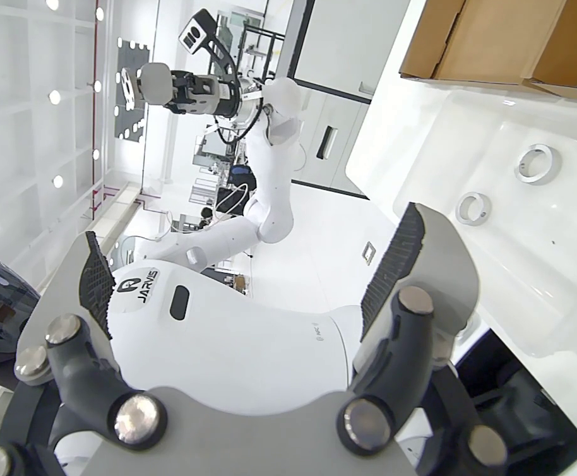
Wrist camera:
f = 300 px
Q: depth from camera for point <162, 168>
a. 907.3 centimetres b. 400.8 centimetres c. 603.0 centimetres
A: c.
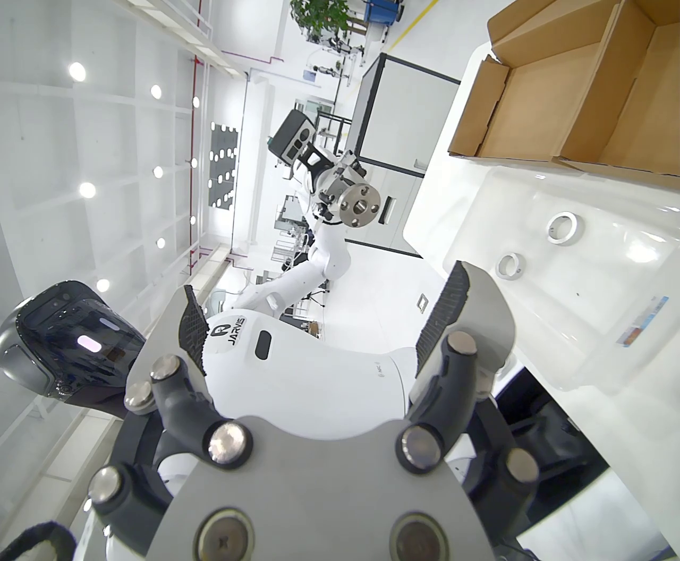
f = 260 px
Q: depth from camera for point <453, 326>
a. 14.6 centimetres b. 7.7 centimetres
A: b.
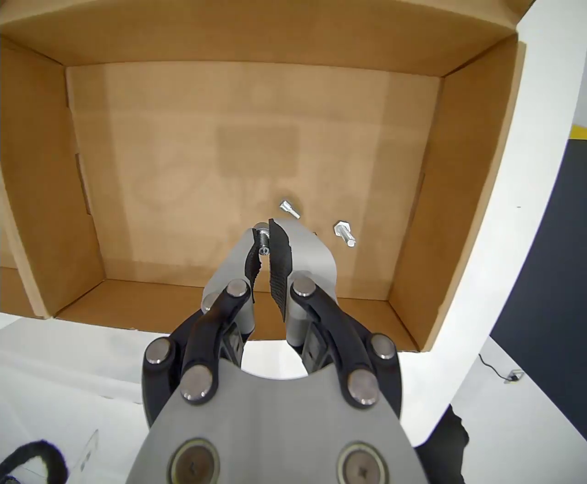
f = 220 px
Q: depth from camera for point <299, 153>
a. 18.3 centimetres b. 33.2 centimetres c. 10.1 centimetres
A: a.
